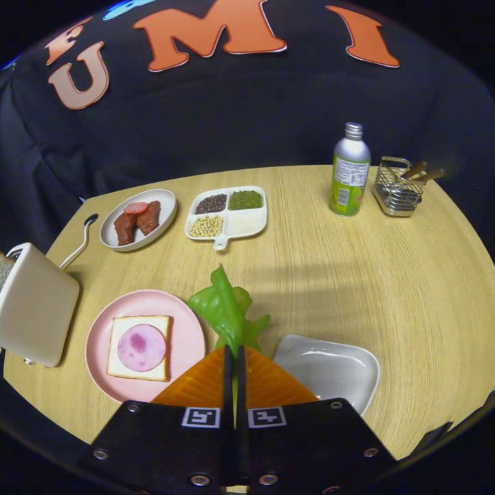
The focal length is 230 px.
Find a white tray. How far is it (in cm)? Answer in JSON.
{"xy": [243, 221], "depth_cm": 41.6}
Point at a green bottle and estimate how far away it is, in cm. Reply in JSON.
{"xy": [350, 150], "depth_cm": 27.0}
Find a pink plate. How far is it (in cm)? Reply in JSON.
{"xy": [142, 303], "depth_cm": 32.8}
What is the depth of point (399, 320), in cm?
24.4
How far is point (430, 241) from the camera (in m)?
0.304
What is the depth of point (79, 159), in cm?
74.2
